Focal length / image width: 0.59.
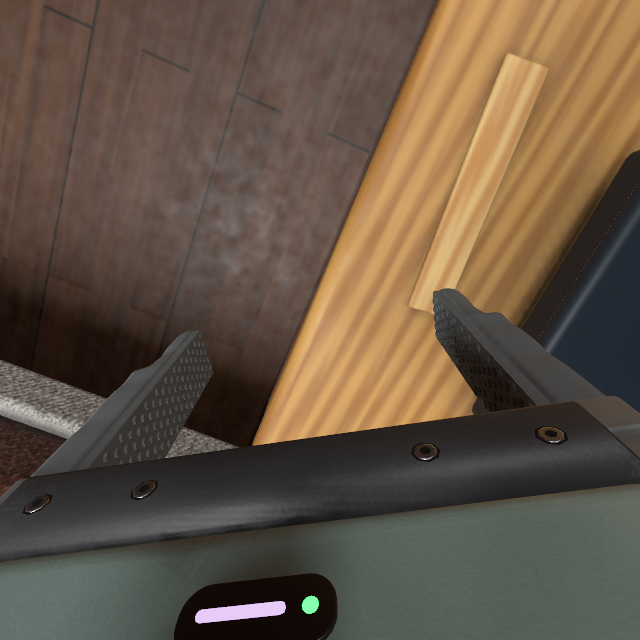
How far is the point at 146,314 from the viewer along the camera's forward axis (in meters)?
1.23

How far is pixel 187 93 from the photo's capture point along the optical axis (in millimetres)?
1026

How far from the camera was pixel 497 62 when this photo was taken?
313 millimetres

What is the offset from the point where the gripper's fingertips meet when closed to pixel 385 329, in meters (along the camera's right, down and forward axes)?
(0.067, 0.003, 0.202)

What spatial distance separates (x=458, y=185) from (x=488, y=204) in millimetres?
32

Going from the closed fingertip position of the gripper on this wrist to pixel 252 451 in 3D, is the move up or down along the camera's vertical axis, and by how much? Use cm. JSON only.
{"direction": "down", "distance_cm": 1.9}

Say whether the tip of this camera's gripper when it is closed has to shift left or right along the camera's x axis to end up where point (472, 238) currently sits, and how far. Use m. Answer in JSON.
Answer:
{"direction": "right", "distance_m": 0.139}

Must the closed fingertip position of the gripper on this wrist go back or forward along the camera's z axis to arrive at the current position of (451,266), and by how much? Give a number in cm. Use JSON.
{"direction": "forward", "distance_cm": 17.2}

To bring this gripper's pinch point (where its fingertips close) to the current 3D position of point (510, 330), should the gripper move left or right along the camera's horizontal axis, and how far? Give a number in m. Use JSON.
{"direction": "right", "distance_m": 0.062}

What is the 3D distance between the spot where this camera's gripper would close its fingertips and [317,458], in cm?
11.8

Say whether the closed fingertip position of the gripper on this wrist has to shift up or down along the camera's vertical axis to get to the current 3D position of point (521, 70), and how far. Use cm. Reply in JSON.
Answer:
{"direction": "up", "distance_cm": 20.5}

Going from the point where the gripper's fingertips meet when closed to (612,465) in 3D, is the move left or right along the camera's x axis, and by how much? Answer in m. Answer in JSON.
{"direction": "right", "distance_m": 0.043}

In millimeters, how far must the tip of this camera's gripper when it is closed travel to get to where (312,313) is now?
206

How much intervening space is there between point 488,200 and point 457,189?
0.096ft

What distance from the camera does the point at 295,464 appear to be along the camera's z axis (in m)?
0.07

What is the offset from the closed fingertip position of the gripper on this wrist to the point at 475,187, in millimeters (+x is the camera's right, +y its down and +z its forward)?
(136, -122, 150)

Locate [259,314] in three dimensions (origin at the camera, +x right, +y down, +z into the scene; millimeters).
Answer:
(-190, -17, 1211)

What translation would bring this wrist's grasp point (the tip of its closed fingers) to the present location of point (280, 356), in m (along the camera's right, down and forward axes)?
(-0.127, 0.112, 1.068)

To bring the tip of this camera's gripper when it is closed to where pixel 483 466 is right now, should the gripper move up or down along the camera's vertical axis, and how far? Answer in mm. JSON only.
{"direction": "down", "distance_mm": 16}

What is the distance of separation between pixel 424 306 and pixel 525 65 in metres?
0.21
